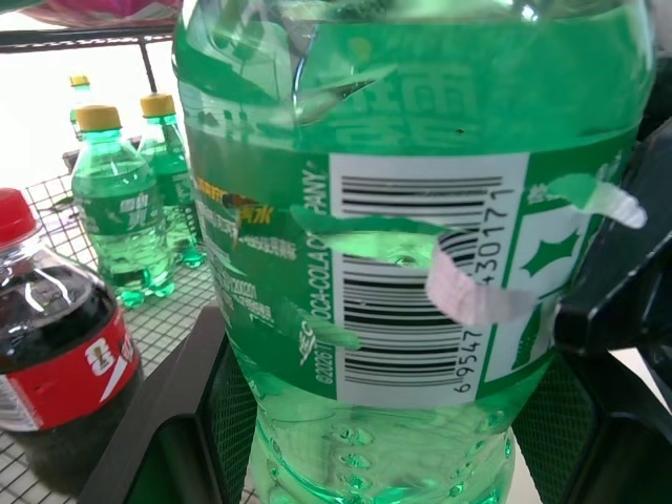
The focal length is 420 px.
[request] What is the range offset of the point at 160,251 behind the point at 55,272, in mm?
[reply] Around 171 mm deeper.
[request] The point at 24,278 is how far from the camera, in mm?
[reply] It's roughly 165 mm from the lens.
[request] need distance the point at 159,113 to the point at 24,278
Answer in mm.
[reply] About 232 mm, straight-line.
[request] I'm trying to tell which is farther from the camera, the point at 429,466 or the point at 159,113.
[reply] It's the point at 159,113.
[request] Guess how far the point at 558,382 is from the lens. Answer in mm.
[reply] Approximately 67 mm.
